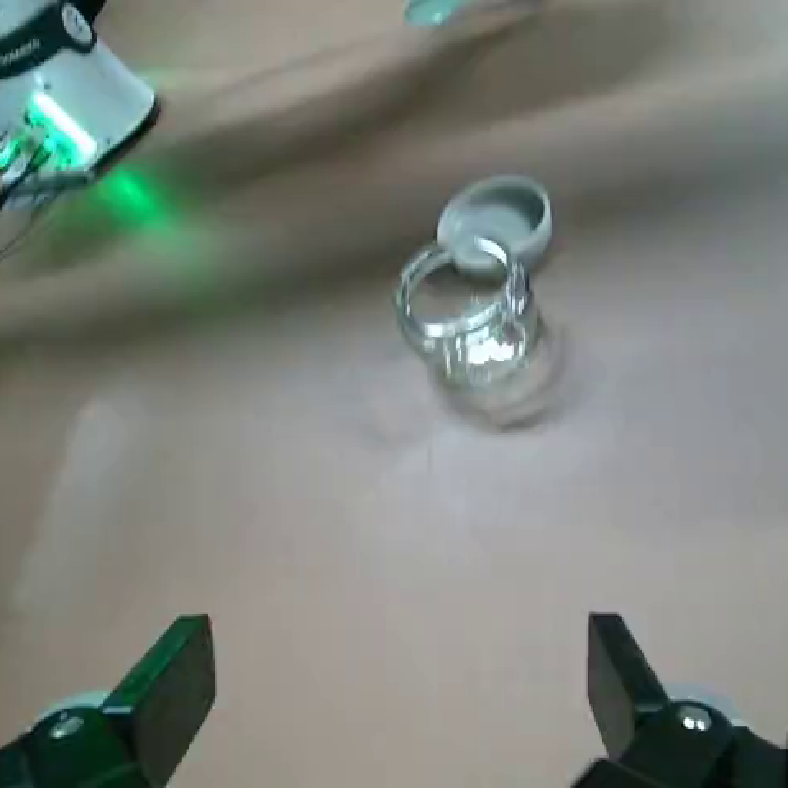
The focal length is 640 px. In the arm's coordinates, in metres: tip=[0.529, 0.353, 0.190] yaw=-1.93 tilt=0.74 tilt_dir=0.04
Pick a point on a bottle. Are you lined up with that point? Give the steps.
Bottle: at (471, 339)
Spot straight below the gripper: (552, 699)
Offset right in the image: about -0.023 m
Offset up in the image: about 0.197 m
Image right, in the arm's axes = (cos(yaw), sin(yaw)) = (cos(-1.93), sin(-1.93)) = (-0.352, -0.936)
Image up, in the arm's axes = (-sin(yaw), cos(yaw)) = (0.936, -0.352)
Move = offset right * image right + offset up * image up = -0.023 * (-0.352, -0.936) + 0.197 * (0.936, -0.352) = (0.192, -0.048) m
Target = tip + move = (0.529, 0.353) + (0.192, -0.048) = (0.721, 0.305) m
Length of the move = sqrt(0.192^2 + (-0.048)^2) = 0.198 m
Lined up (within 0.02 m)? 0.198 >= 0.02, so no
